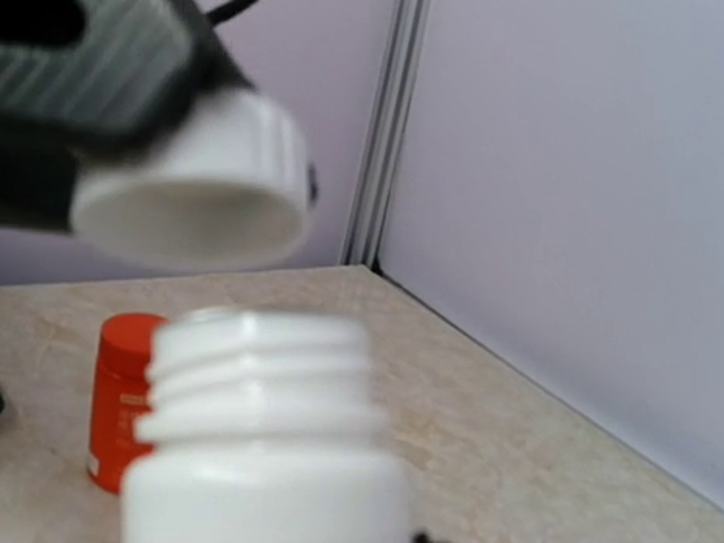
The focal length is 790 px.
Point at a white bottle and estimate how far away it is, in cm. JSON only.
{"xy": [265, 425], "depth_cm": 7.3}
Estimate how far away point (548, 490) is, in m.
0.552
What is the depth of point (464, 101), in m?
0.870
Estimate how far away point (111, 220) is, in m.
0.095
